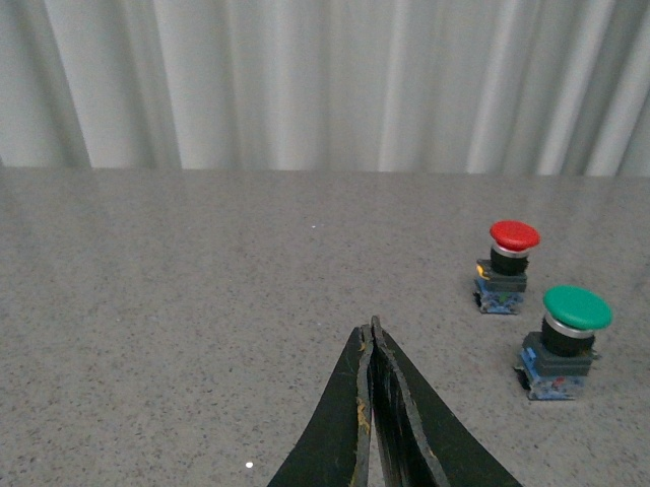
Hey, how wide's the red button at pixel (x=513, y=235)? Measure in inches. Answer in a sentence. The width of the red button at pixel (x=513, y=235) is 1.4 inches.
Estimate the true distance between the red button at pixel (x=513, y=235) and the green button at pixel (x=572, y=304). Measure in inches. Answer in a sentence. The real-world distance between the red button at pixel (x=513, y=235) and the green button at pixel (x=572, y=304) is approximately 3.4 inches.
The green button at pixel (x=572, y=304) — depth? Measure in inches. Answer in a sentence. The depth of the green button at pixel (x=572, y=304) is 9.6 inches.
